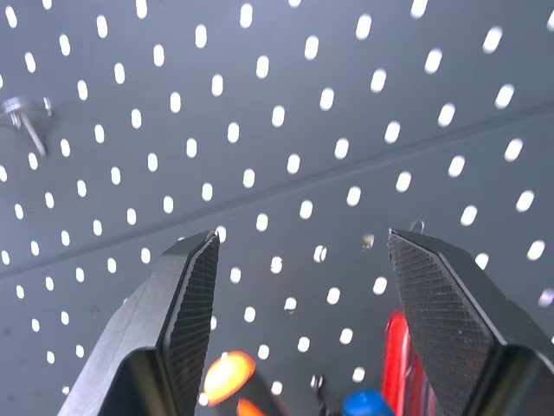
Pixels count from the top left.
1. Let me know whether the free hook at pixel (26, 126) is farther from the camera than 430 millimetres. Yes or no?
no
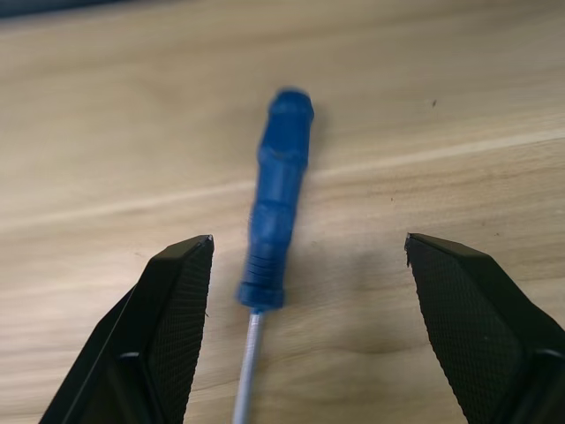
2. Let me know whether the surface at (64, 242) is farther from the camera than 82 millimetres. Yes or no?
yes
